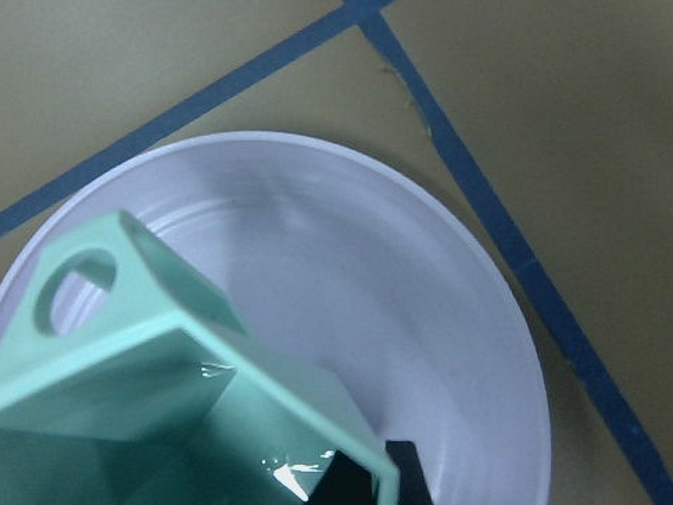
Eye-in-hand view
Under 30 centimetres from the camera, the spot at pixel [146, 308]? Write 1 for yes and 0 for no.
1
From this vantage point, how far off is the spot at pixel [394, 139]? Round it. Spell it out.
Twenty-four centimetres.
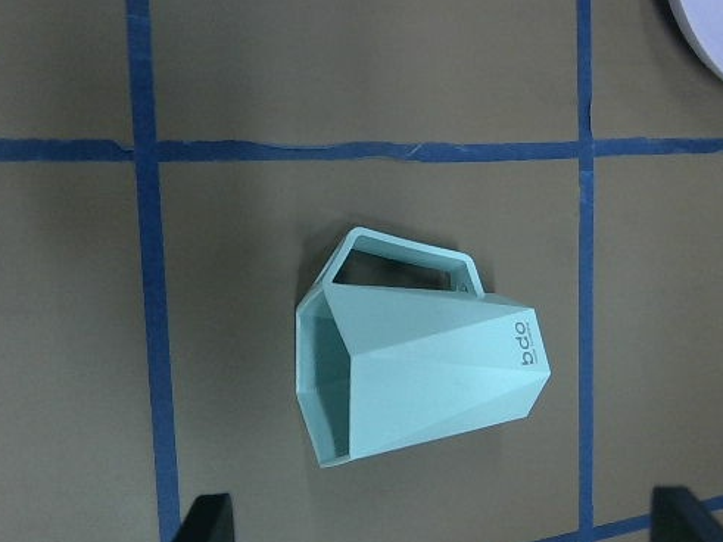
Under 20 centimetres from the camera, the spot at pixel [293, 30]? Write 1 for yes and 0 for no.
0
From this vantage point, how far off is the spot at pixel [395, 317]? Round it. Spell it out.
Thirty centimetres.
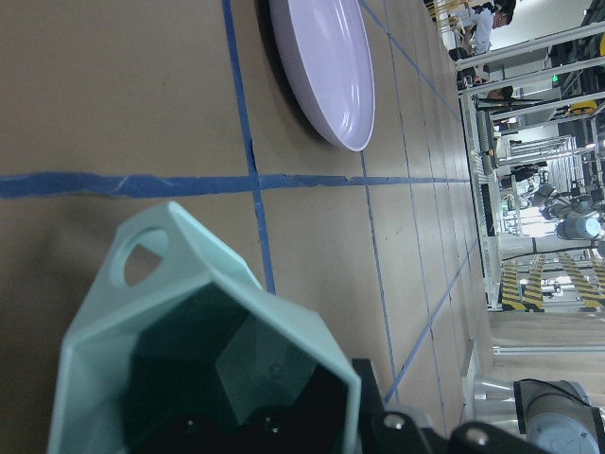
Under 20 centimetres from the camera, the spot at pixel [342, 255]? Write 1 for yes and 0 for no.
0
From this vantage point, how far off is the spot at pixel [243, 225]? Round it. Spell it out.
Twenty-seven centimetres.
